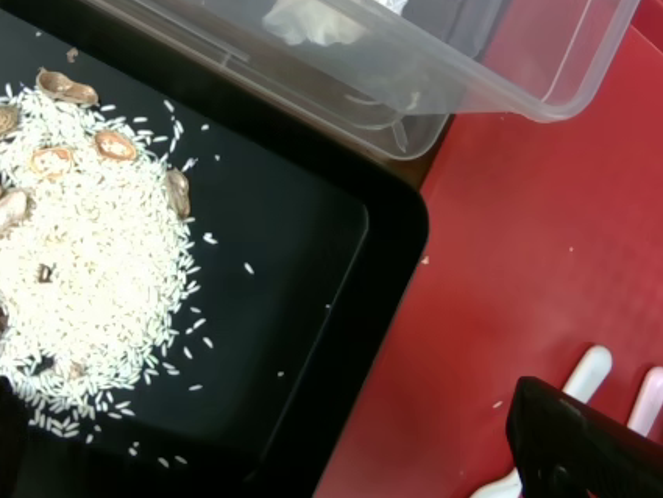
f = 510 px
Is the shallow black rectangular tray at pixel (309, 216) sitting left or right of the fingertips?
right
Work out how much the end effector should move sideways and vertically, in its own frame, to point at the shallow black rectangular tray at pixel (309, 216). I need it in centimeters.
right: 2.2 centimeters / down: 3.8 centimeters
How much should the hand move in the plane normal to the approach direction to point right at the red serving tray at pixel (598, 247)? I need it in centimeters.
right: 21.0 centimeters / down: 8.1 centimeters
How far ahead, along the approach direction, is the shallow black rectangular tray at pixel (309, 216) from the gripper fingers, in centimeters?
approx. 16.5 centimeters
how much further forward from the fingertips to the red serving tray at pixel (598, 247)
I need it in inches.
approx. 8.3 inches
